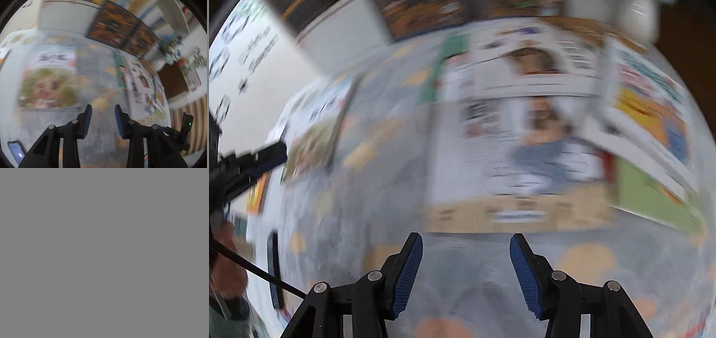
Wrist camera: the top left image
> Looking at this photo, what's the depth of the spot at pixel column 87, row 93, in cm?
22.3 centimetres
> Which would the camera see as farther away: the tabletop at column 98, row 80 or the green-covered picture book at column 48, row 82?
the tabletop
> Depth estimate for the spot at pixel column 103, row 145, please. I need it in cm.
17.5 centimetres
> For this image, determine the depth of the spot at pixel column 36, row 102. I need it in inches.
5.6 inches
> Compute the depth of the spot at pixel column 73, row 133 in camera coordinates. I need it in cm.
5.9 centimetres
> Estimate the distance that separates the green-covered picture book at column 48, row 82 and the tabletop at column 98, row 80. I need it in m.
0.157 metres
